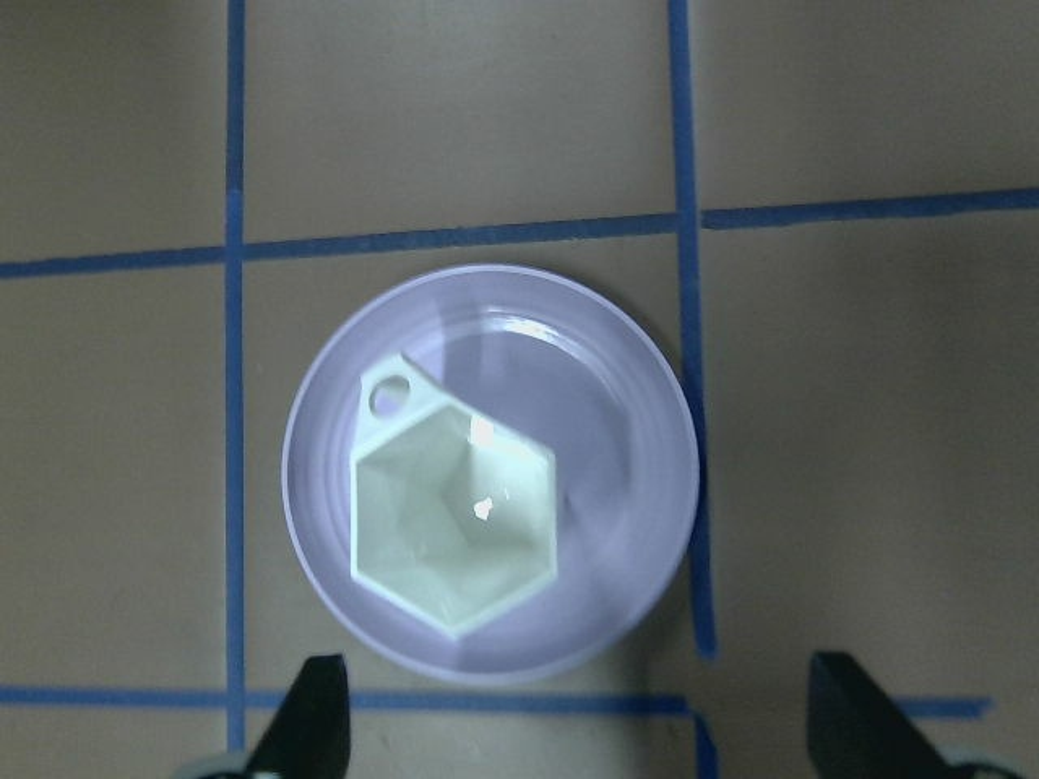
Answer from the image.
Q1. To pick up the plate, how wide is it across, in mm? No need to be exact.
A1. 203 mm

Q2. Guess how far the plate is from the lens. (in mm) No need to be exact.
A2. 377 mm

